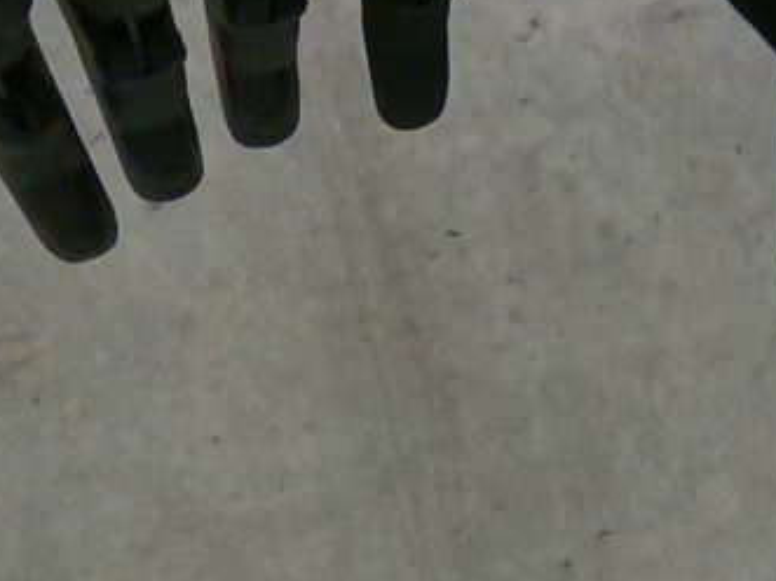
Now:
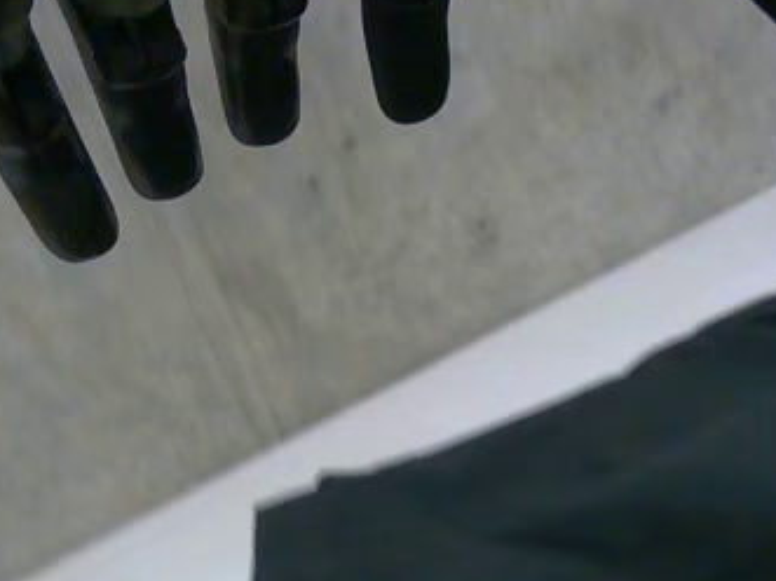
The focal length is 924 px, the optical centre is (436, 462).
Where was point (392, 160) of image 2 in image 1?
[639, 551]
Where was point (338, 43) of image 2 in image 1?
[606, 452]
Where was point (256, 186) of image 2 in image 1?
[519, 562]
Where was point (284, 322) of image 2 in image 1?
out of view
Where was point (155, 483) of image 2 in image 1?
out of view
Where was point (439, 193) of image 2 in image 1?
out of view
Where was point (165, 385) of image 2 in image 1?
out of view
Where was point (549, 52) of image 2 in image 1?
out of view
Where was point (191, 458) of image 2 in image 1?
out of view
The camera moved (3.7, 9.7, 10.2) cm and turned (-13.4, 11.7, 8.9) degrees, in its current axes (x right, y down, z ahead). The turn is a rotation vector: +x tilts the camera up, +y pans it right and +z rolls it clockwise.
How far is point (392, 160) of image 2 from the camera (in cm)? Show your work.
In image 1: (639, 551)
Lens distortion: small
With the camera's turn undone = (639, 551) rotated by (13.4, -11.7, -8.9) degrees = (442, 317)
Parallax in y = 317 - 160 = 157 px
Pixels from centre = 317 - 462 = -145 px
Depth = (focal length * move down - pixels from centre * move ahead) / parallax = (924 * 9.7 - (-145) * 10.2) / 157 = (8962.8 - (-1479)) / 157 = 10441.8 / 157 = 66.5 cm
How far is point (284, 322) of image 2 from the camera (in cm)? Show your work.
In image 1: out of view, so can't triangulate
Depth by eye ~ 63.8 cm
